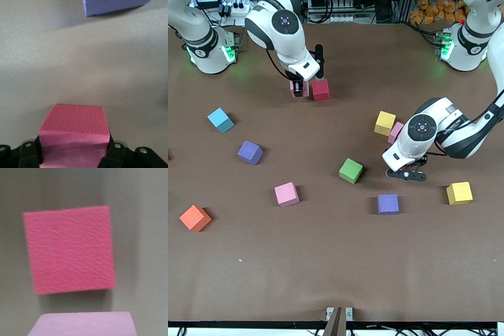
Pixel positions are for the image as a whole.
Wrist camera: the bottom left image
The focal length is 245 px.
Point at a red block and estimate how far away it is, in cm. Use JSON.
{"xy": [69, 249], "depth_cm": 17.6}
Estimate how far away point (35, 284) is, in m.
0.179
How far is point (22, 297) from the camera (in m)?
0.257
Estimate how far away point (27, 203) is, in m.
0.243
